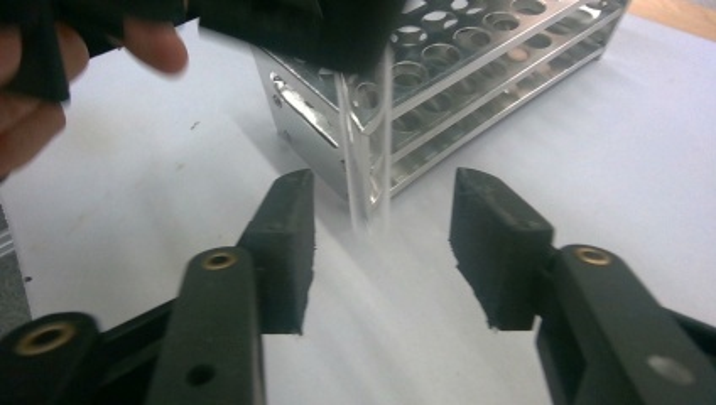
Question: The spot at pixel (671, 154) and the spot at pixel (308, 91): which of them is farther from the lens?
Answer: The spot at pixel (671, 154) is further away.

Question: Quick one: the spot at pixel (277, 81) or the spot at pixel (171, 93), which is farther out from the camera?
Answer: The spot at pixel (171, 93) is the farther one.

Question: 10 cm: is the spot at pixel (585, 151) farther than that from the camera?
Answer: yep

